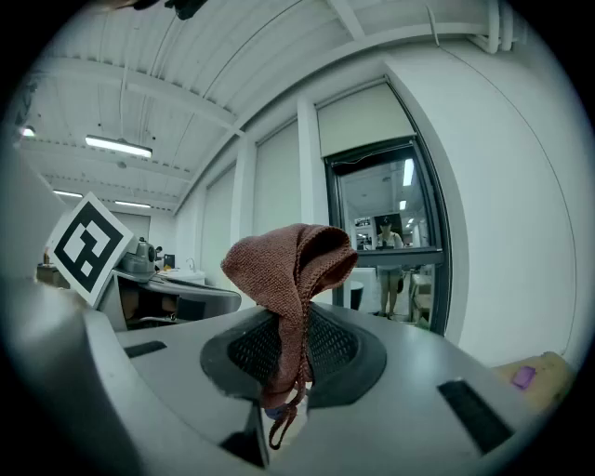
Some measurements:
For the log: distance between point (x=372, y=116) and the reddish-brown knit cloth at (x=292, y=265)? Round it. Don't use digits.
one hundred thirty-one centimetres

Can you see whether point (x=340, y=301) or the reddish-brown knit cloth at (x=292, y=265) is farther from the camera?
point (x=340, y=301)

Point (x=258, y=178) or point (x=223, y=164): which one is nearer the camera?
point (x=258, y=178)

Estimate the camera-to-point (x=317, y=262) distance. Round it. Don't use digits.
ten centimetres

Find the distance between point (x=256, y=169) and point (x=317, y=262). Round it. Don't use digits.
one hundred eighty-two centimetres

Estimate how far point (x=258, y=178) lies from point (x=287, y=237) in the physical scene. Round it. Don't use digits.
one hundred sixty-five centimetres

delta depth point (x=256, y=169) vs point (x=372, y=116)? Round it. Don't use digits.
eighty centimetres

